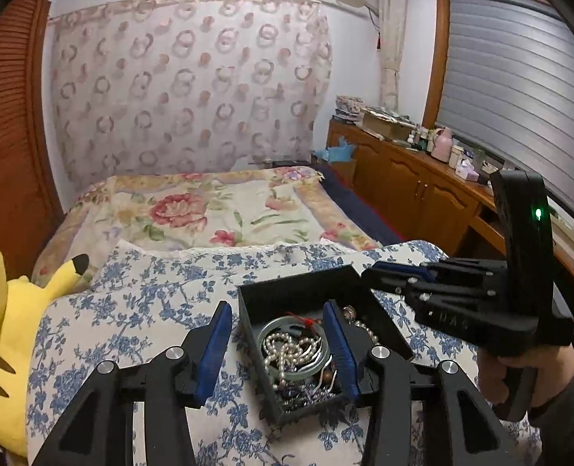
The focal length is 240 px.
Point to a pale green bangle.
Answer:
(298, 349)

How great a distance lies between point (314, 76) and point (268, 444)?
2.226 m

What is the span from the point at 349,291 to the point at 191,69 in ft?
6.238

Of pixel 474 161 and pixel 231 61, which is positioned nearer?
pixel 474 161

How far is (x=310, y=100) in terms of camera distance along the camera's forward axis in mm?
1877

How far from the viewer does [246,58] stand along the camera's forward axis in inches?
59.51

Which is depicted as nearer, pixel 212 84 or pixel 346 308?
pixel 346 308

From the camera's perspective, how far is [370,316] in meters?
0.233

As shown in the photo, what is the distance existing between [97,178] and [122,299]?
6.334 ft

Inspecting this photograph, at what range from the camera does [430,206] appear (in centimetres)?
129.2

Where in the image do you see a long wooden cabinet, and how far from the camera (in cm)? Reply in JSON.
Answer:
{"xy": [410, 179], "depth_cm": 140.7}

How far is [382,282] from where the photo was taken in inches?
7.06

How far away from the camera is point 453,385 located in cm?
5.3

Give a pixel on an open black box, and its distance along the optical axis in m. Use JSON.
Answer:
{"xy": [291, 293], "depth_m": 0.248}

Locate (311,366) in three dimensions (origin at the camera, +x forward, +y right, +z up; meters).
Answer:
(0.188, 0.023, -0.116)

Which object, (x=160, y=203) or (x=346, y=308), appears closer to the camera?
(x=346, y=308)

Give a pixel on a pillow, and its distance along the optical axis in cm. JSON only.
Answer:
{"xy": [153, 293], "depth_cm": 26.3}

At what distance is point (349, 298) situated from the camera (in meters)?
0.265

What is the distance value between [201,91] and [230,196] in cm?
110.0

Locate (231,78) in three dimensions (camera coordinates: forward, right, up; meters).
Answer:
(1.573, -0.414, 1.208)

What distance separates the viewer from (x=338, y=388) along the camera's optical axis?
0.619 feet

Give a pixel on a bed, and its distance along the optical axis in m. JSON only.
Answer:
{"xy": [208, 214], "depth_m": 0.949}
